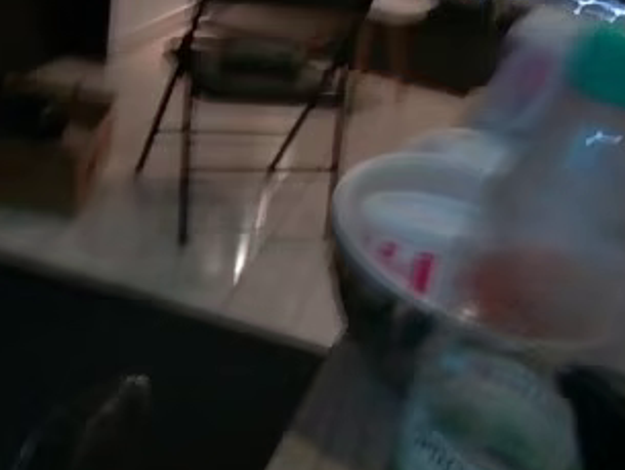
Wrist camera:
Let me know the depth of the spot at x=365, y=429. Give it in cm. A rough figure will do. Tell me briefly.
In camera coordinates, the spot at x=365, y=429 has a depth of 36 centimetres.
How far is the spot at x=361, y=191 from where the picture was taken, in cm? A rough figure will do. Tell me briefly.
Seen from the camera, the spot at x=361, y=191 lies at a depth of 43 centimetres.
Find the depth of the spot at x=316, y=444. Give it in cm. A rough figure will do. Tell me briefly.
In this image, the depth of the spot at x=316, y=444 is roughly 35 centimetres.
